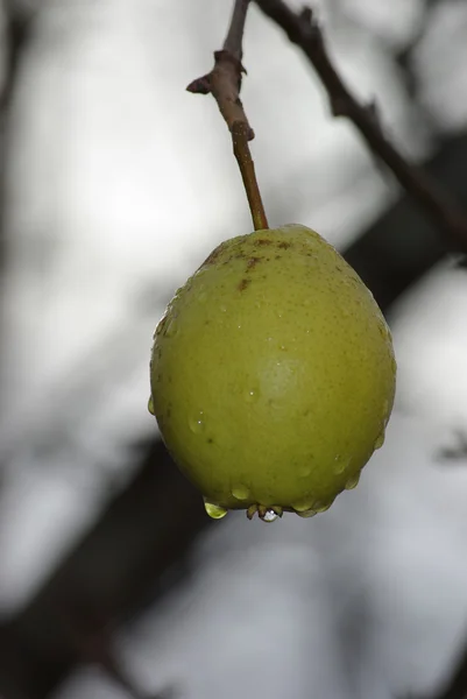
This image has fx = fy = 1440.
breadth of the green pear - 6 cm
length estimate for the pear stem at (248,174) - 3 cm
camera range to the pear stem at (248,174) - 36 cm
